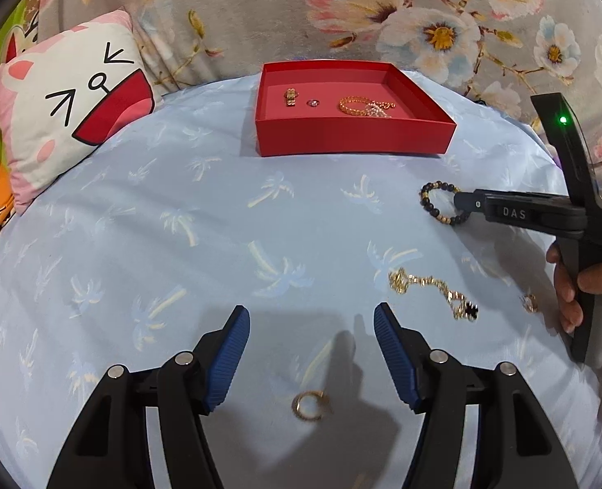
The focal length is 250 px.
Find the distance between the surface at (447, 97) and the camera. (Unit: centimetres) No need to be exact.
36 cm

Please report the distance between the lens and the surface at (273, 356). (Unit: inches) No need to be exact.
5 in

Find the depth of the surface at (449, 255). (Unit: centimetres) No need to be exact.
18 cm

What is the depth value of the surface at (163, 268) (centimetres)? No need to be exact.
17 cm

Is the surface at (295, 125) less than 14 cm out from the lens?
no

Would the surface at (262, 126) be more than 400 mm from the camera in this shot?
no

